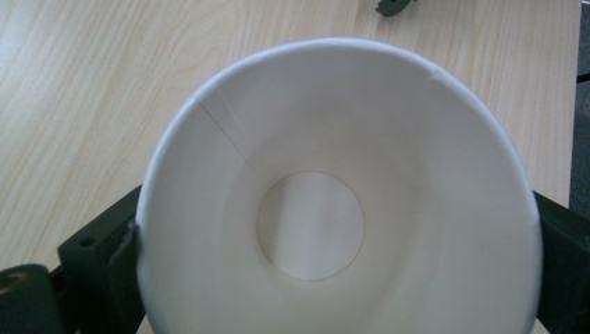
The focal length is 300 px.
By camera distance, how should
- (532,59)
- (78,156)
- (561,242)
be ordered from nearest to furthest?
(561,242) → (78,156) → (532,59)

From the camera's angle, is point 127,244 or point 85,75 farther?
point 85,75

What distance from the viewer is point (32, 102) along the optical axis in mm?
185

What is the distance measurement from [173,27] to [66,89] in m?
0.08

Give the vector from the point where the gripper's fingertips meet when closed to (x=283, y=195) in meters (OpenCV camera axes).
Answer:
(-0.016, 0.008, 0.055)

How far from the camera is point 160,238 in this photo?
7.1cm

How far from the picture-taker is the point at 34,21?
19.7 centimetres

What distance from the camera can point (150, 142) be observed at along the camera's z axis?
183 millimetres

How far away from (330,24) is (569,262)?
19.2cm

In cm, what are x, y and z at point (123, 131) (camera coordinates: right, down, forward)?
(-10.6, -2.2, 18.4)

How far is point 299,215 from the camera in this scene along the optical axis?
0.17 metres

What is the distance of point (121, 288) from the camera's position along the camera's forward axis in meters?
0.06

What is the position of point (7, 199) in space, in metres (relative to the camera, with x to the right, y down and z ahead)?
(-0.165, 0.019, 0.172)

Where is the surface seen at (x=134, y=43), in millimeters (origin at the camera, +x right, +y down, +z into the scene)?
(-106, -81, 197)

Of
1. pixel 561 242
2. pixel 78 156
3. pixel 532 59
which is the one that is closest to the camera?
pixel 561 242

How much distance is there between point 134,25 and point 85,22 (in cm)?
3.2

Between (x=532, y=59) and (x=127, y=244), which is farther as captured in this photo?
(x=532, y=59)

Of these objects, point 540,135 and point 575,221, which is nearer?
point 575,221

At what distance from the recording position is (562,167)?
18.9cm

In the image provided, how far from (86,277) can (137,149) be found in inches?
5.60

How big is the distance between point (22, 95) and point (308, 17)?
0.620 ft

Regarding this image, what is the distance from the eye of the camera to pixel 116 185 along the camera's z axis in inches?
6.97

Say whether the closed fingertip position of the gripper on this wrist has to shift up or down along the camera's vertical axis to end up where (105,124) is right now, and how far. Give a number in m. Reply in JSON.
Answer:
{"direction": "up", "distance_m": 0.034}

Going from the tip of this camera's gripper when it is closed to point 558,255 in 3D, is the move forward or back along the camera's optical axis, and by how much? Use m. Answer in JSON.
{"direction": "back", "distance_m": 0.053}

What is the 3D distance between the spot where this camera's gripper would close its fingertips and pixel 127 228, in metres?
0.07

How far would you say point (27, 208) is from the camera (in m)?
0.17

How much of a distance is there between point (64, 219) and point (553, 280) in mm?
215
